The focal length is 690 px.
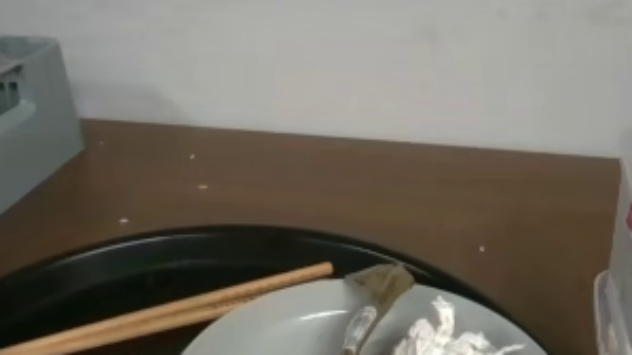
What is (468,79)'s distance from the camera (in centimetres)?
60.4

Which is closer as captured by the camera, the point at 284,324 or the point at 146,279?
the point at 284,324

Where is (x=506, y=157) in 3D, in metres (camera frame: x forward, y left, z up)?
(0.606, -0.163, 0.017)

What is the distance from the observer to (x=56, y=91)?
23.37 inches

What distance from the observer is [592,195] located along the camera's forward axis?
53.9 centimetres

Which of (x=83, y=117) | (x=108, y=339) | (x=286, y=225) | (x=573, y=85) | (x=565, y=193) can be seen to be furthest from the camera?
(x=83, y=117)

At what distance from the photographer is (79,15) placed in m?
0.67

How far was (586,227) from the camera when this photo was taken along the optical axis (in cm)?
49.6

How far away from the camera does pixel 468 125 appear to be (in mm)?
621

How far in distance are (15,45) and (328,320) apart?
42.7cm

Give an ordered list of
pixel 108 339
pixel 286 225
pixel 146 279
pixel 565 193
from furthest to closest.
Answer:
pixel 565 193 → pixel 286 225 → pixel 146 279 → pixel 108 339

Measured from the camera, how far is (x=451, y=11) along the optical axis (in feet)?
1.92

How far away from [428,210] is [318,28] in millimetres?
200

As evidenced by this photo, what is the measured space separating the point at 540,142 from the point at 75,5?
0.45 m

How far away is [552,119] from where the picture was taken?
1.975ft

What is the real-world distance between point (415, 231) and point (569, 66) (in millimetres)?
206

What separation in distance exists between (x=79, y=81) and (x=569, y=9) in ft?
1.53

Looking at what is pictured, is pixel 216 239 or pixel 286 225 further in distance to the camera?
pixel 286 225

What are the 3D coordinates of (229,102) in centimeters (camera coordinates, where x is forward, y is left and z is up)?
(66.8, 8.5, 7.3)

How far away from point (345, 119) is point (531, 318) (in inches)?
11.60

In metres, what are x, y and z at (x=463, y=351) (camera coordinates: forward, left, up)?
(0.339, -0.072, -0.086)

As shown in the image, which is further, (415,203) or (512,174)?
(512,174)

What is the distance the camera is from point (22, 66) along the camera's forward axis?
0.55 meters
